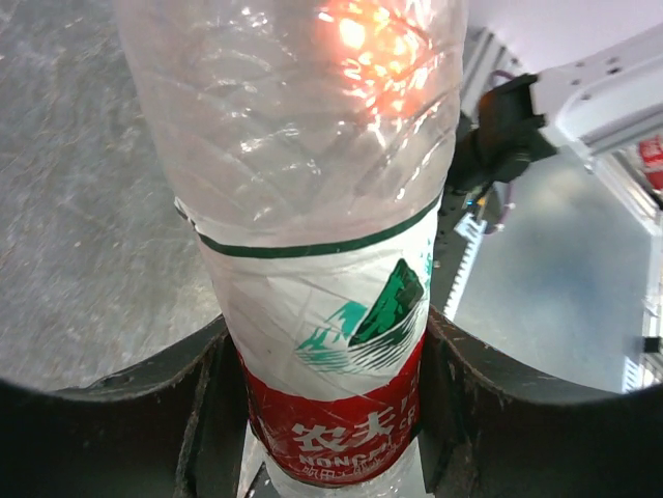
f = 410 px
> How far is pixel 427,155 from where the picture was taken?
It's roughly 2.7 in from the lens.
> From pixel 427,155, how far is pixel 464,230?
Somewhere around 18.7 in.
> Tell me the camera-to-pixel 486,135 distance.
The depth is 16.6 in.
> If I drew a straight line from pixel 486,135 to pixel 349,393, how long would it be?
It comes to 15.8 in.
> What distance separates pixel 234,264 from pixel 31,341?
Straight line: 11.6 in.
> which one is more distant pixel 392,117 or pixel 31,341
I think pixel 31,341.
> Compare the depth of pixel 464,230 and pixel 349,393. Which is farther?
Pixel 464,230.
